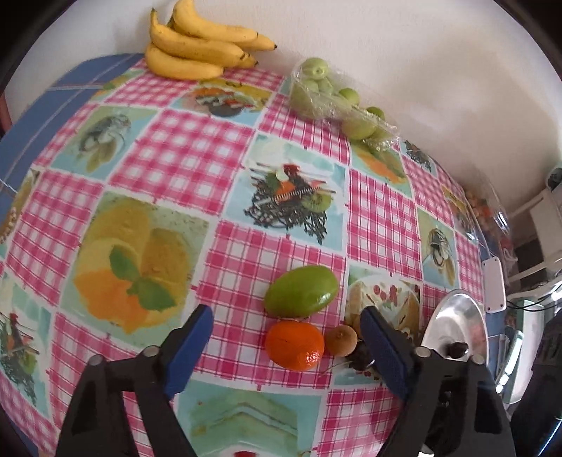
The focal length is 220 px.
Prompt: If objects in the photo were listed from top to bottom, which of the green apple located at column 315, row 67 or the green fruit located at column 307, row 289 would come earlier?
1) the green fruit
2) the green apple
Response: 2)

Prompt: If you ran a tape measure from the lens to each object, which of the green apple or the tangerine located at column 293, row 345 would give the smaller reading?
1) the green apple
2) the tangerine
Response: 2)

